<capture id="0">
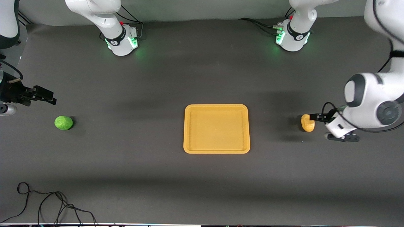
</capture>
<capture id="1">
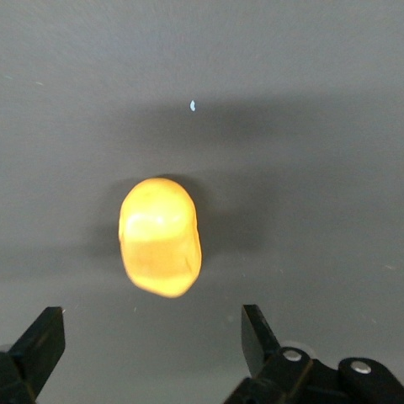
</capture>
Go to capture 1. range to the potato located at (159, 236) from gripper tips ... 6 cm
